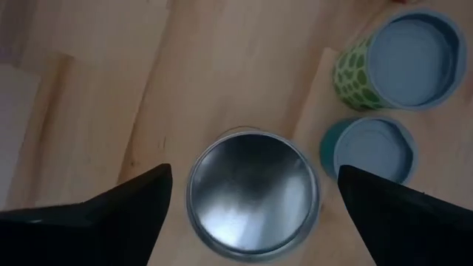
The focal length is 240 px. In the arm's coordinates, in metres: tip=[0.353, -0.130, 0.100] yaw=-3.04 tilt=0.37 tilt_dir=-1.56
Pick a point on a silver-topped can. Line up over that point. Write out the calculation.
Silver-topped can: at (251, 193)
Where the gripper would land: (258, 174)
Error right in the image ≈ -0.003 m
Error up in the image ≈ -0.010 m
Image right, in the arm's axes = (cos(yaw), sin(yaw)) = (cos(-3.04), sin(-3.04)) = (-0.995, -0.101)
Image up, in the arm's axes = (-sin(yaw), cos(yaw)) = (0.101, -0.995)
Move = error right × image right + error up × image up = -0.003 × (-0.995, -0.101) + (-0.010) × (0.101, -0.995) = (0.002, 0.010) m
New position = tip + move = (0.353, -0.130) + (0.002, 0.010) = (0.355, -0.120) m
Distance to move = √(0.002² + 0.010²) = 0.010 m
Lined up before the move (within 0.02 m)? 0.010 < 0.02, so yes
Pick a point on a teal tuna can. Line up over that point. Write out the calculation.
Teal tuna can: at (371, 148)
Where the gripper would land: (258, 174)
Error right in the image ≈ 0.099 m
Error up in the image ≈ 0.009 m
Image right, in the arm's axes = (cos(yaw), sin(yaw)) = (cos(-3.04), sin(-3.04)) = (-0.995, -0.101)
Image up, in the arm's axes = (-sin(yaw), cos(yaw)) = (0.101, -0.995)
Move = error right × image right + error up × image up = 0.099 × (-0.995, -0.101) + 0.009 × (0.101, -0.995) = (-0.098, -0.019) m
New position = tip + move = (0.353, -0.130) + (-0.098, -0.019) = (0.255, -0.149) m
Distance to move = √((-0.098)² + (-0.019)²) = 0.100 m
Lined up before the move (within 0.02 m)? 0.100 ≥ 0.02, so no
